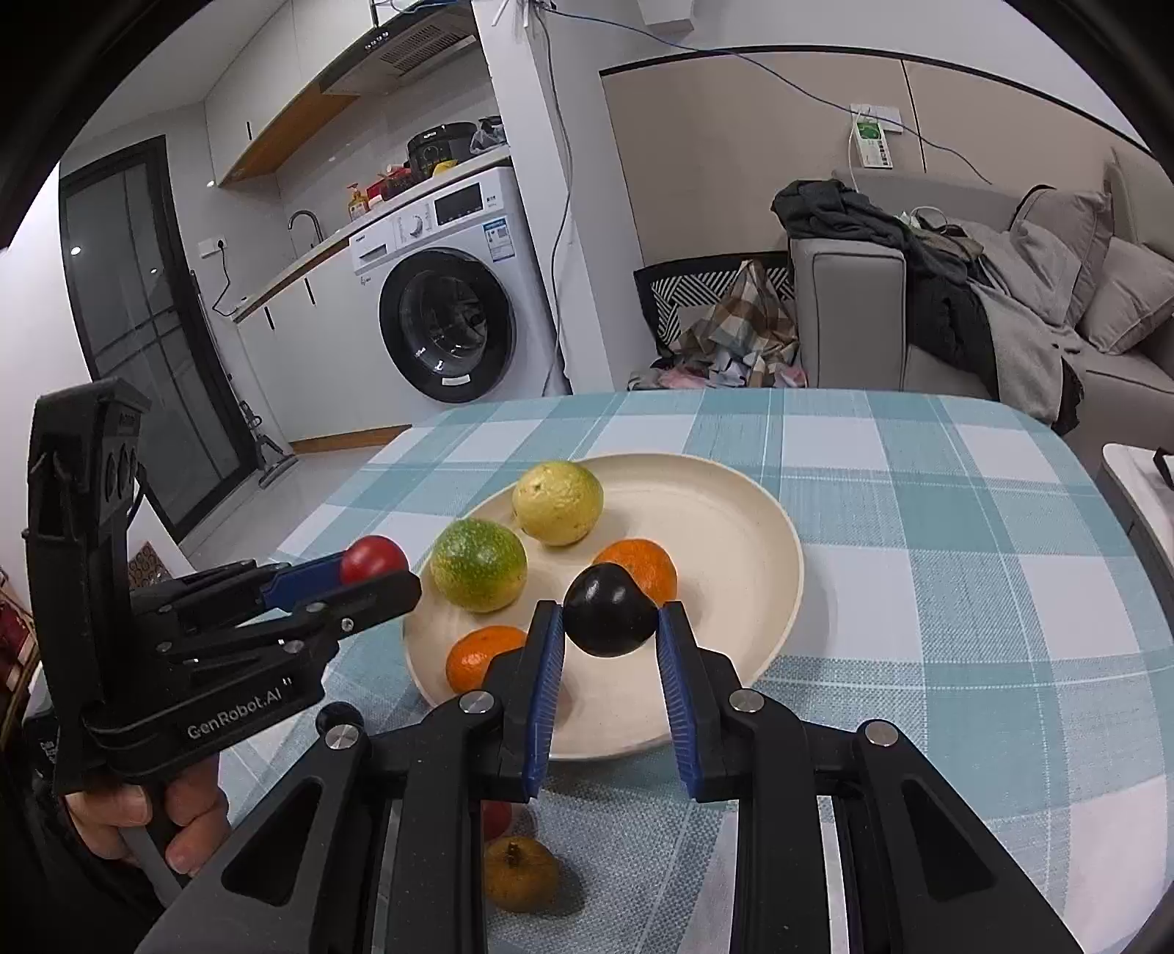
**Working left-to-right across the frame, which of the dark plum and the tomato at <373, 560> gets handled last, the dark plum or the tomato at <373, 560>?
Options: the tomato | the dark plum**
the dark plum

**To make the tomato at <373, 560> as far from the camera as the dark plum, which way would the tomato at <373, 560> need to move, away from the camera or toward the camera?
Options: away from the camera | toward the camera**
toward the camera

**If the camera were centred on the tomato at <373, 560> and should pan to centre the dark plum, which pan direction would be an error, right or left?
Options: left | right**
left

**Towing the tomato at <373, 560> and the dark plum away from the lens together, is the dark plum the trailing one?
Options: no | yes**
yes

